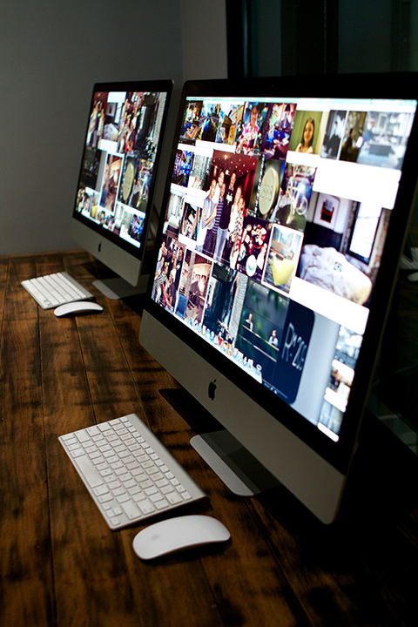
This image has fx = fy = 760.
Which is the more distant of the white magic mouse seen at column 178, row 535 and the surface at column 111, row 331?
The surface at column 111, row 331, by depth.
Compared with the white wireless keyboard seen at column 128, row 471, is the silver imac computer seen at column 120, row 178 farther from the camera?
yes
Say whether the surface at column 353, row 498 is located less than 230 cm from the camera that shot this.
yes
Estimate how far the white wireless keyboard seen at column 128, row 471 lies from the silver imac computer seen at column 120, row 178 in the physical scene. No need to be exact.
My estimate is 79 cm.
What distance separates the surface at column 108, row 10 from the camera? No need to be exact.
The surface at column 108, row 10 sits about 220 cm away.
